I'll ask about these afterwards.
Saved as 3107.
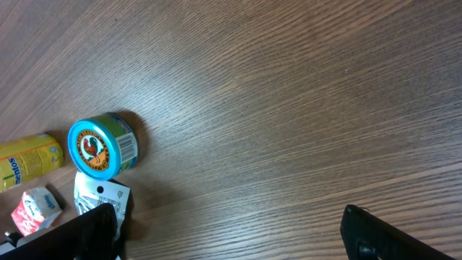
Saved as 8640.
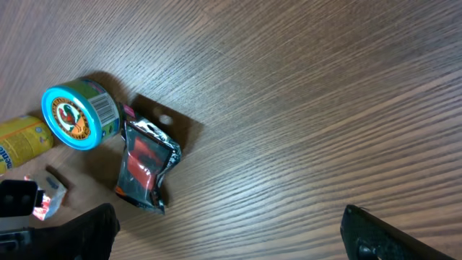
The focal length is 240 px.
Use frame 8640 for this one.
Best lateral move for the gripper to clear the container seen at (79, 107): right.
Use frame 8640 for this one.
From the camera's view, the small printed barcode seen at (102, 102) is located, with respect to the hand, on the left.
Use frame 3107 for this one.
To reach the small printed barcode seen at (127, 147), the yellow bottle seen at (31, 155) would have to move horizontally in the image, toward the right.
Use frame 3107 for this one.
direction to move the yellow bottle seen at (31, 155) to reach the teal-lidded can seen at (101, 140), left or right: right
